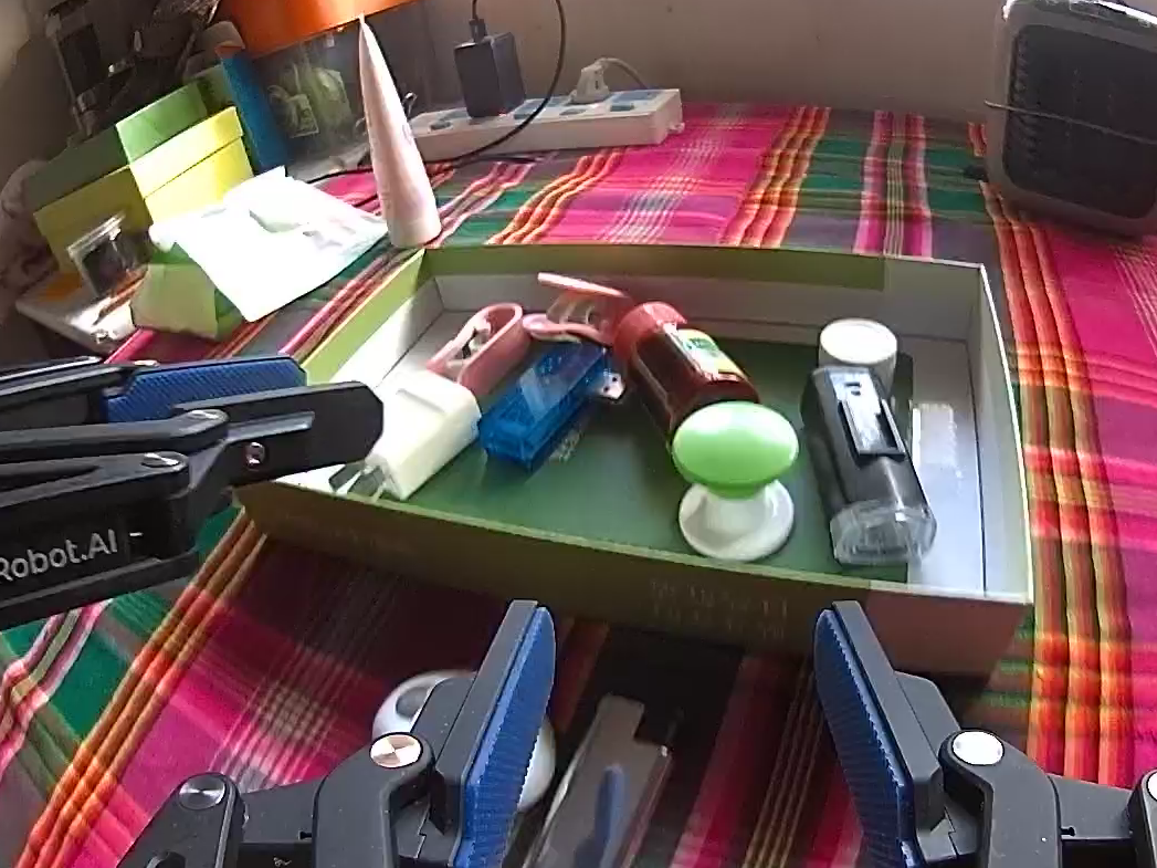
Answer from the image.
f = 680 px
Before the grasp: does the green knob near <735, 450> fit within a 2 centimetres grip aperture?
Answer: Nope
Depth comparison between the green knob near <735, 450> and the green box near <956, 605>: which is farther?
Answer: Of the green knob near <735, 450> and the green box near <956, 605>, the more remote from the camera is the green knob.
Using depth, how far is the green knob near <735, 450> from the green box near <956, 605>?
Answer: Between the green knob near <735, 450> and the green box near <956, 605>, the distance is 6.9 centimetres.
